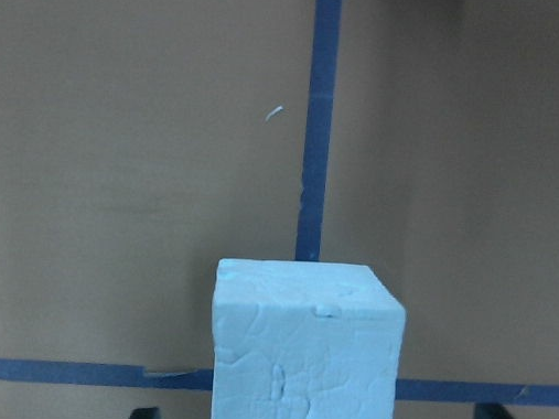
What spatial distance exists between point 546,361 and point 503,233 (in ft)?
0.204

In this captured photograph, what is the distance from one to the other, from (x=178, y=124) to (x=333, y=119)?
0.199ft

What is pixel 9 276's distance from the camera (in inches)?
8.03

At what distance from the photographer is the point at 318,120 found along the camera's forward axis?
0.203 meters

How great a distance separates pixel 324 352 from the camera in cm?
15.3

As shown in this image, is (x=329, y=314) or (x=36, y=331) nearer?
(x=329, y=314)

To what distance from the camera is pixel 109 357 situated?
21.1 cm

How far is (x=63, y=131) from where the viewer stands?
198 mm

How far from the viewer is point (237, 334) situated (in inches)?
5.97

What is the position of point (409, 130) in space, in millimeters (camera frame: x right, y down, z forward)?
(52, -31, 205)

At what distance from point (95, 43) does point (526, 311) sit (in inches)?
8.11

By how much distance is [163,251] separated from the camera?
8.12 inches

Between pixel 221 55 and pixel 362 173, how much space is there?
0.071 m

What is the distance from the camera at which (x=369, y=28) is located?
7.84 inches

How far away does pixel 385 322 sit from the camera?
15.4cm

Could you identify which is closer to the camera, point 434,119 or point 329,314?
point 329,314

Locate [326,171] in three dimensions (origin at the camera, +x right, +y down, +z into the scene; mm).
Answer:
(19, -15, 206)

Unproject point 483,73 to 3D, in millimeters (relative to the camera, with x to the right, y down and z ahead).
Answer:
(80, -53, 204)

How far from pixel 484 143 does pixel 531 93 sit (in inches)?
1.05

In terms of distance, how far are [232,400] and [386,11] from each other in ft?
0.497

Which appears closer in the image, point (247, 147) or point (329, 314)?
point (329, 314)
